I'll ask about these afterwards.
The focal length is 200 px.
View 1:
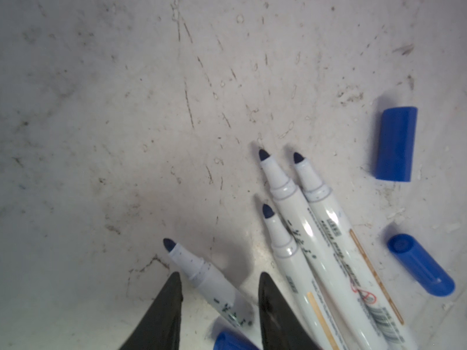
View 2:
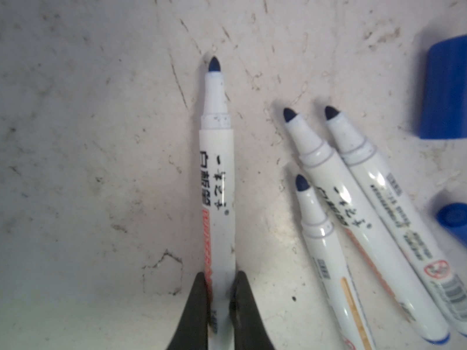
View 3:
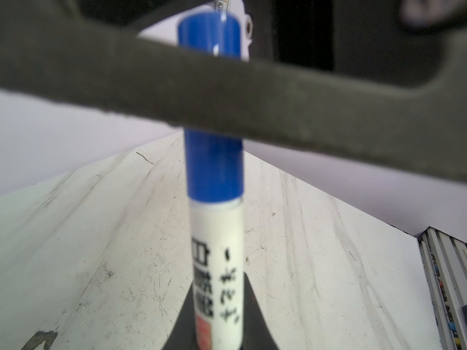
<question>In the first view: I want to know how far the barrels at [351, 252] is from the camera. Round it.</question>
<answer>4 inches</answer>
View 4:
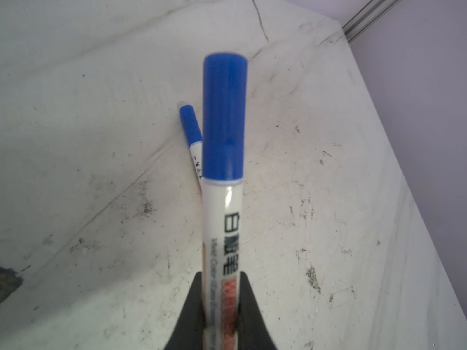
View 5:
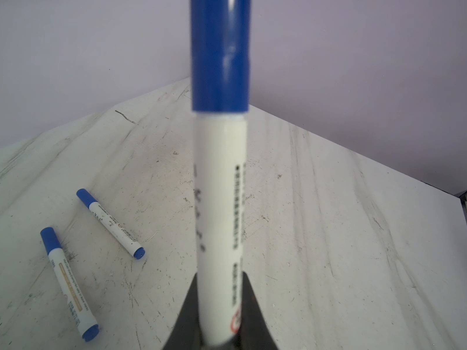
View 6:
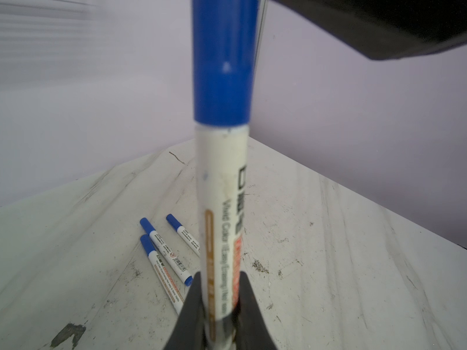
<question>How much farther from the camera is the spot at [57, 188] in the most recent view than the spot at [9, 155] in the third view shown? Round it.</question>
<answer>2 inches</answer>
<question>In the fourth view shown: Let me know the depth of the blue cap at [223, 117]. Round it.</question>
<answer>2 inches</answer>
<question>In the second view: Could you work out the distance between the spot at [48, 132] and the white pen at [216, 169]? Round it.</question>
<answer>3 inches</answer>
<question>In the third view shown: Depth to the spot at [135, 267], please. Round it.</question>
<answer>12 inches</answer>
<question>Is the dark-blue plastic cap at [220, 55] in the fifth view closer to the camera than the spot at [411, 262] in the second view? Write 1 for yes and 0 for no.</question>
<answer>1</answer>
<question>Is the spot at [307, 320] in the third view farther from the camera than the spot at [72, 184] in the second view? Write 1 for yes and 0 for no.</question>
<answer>1</answer>
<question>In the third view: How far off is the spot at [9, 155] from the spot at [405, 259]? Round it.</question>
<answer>31 inches</answer>
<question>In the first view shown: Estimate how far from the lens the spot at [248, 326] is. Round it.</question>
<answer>4 inches</answer>
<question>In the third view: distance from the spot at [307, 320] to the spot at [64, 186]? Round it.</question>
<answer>19 inches</answer>
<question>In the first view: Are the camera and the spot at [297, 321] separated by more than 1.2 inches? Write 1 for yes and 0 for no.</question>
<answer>1</answer>
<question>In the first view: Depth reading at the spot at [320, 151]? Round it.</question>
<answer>4 inches</answer>
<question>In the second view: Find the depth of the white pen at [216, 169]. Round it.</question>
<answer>3 inches</answer>
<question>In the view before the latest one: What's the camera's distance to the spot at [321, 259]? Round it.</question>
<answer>11 inches</answer>
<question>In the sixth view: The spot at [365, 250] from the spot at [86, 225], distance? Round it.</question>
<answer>20 inches</answer>
